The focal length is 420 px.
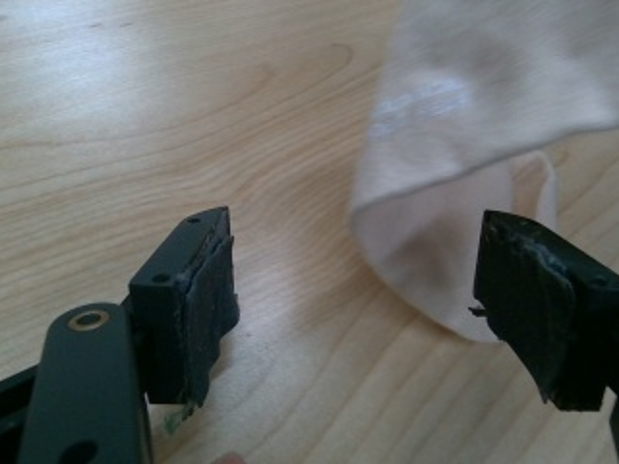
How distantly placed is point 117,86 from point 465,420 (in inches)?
5.83

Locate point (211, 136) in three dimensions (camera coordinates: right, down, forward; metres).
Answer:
(-0.032, -0.032, 0.139)

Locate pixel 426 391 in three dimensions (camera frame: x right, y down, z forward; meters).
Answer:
(0.030, 0.042, 0.109)

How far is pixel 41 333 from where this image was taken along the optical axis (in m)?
0.10

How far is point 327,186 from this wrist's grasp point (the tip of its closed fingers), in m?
0.03

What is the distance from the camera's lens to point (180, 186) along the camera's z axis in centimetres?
12.6

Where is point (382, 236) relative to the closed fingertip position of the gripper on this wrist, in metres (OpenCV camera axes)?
(0.011, -0.001, 0.013)

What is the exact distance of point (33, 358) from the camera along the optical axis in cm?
9.3

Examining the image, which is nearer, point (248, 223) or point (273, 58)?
point (248, 223)

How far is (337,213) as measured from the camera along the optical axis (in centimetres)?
13.4

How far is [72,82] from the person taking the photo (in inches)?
5.45

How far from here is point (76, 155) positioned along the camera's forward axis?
0.12 meters

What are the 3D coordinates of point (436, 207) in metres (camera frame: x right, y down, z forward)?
(0.039, -0.008, 0.130)

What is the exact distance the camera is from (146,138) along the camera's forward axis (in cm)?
13.3

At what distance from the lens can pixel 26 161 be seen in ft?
0.39

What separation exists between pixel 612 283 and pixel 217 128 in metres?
0.12

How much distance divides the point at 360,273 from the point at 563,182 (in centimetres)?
10.4

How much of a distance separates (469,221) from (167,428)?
0.331 ft

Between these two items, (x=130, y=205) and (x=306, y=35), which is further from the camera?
(x=306, y=35)

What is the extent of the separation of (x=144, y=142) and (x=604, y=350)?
128mm

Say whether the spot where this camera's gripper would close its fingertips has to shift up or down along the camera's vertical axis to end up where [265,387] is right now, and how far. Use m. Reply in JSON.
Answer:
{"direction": "down", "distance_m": 0.035}

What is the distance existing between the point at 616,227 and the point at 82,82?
20.2 cm

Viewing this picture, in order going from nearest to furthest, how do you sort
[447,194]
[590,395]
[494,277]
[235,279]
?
[590,395] < [494,277] < [235,279] < [447,194]

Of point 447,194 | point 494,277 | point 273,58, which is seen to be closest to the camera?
point 494,277

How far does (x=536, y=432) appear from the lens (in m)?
0.11

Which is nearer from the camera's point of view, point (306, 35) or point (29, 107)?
point (29, 107)

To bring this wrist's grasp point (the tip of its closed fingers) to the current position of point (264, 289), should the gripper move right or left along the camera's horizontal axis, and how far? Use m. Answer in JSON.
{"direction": "left", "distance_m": 0.023}
